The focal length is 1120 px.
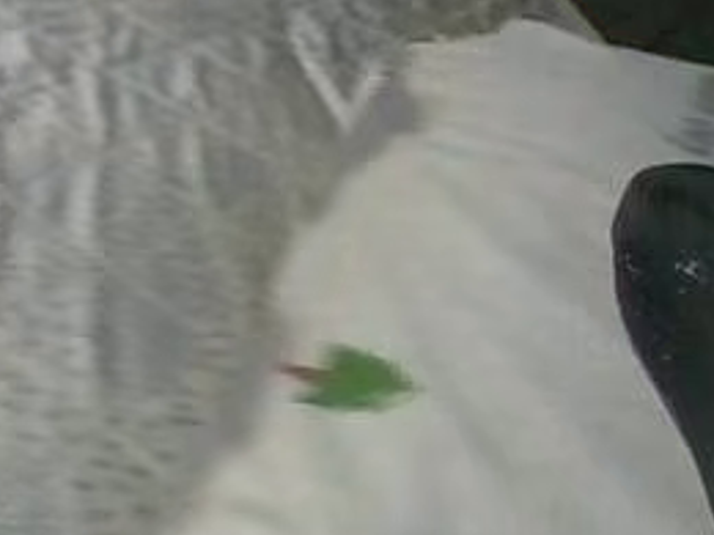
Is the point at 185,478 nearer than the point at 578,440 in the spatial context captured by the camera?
No

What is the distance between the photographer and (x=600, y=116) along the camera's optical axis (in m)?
0.636

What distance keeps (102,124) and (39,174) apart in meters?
0.085

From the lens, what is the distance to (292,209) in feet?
2.604

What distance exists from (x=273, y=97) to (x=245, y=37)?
0.106 meters

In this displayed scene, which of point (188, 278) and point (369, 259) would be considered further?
point (188, 278)

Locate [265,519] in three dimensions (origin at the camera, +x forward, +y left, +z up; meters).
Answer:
(0.429, 0.035, -0.093)

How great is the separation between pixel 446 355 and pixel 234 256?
29.6 cm

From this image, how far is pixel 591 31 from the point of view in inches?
45.82

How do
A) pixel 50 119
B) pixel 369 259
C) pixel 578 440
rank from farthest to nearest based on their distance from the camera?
pixel 50 119
pixel 369 259
pixel 578 440

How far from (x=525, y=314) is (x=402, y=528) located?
113mm

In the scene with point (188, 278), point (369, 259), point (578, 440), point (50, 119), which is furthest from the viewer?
point (50, 119)

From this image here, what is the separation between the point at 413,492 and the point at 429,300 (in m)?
0.097

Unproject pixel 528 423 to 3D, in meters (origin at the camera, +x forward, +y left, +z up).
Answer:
(0.444, -0.063, -0.057)

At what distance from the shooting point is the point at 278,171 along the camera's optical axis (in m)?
0.831

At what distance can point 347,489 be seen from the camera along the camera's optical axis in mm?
428

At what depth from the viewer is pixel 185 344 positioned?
65.9 cm

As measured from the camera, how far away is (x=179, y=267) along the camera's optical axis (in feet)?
2.336

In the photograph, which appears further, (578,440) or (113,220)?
(113,220)

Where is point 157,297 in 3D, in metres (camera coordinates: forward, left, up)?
(0.685, 0.123, -0.018)

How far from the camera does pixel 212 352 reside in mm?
659

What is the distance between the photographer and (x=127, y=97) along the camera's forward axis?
0.863 meters

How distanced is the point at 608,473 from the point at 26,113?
1.774ft
